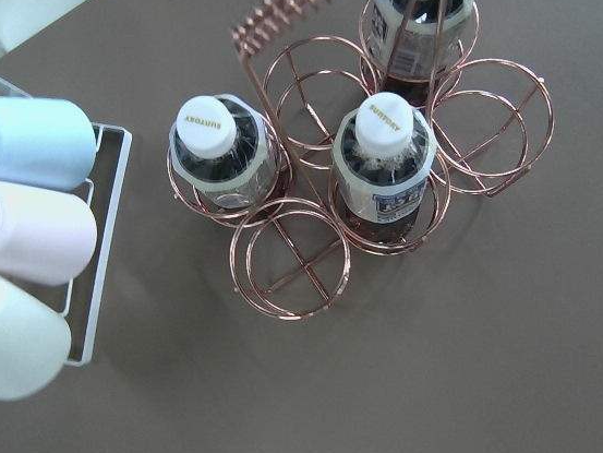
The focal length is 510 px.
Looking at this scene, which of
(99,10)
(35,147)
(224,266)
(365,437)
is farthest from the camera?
(99,10)

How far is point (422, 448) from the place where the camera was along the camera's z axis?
442 mm

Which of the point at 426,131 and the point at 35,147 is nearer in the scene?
the point at 426,131

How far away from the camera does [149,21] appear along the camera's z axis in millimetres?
527

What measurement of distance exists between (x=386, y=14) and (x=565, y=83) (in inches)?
9.69

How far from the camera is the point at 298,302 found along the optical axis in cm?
47.2

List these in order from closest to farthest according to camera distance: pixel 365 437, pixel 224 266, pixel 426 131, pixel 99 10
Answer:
pixel 426 131 → pixel 365 437 → pixel 224 266 → pixel 99 10

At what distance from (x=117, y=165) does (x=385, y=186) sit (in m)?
0.318

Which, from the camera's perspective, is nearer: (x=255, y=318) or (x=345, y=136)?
(x=345, y=136)

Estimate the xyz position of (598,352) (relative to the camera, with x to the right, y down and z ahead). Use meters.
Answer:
(0.258, 0.109, 0.435)

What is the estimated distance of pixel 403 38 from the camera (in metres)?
0.319

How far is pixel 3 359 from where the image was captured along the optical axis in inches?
14.22

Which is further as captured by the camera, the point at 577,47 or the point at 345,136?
the point at 577,47

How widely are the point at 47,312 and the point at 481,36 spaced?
0.451 meters

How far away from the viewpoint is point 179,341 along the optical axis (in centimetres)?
48.1

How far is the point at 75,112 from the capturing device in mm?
416

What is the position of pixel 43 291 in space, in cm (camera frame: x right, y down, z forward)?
(-25.1, 6.4, 49.5)

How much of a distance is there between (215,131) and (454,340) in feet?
0.969

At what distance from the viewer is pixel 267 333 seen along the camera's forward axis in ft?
1.549

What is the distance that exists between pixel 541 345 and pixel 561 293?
0.050 metres

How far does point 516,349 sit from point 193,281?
30.1cm

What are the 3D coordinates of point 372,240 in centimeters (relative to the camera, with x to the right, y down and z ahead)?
(5.8, 1.2, 41.1)

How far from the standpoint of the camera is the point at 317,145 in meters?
0.486
